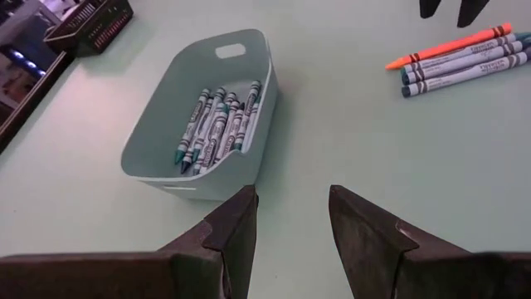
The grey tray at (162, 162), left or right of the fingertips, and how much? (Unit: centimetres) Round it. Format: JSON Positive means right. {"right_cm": -11}
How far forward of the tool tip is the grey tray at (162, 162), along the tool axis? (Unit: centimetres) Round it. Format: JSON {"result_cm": 13}
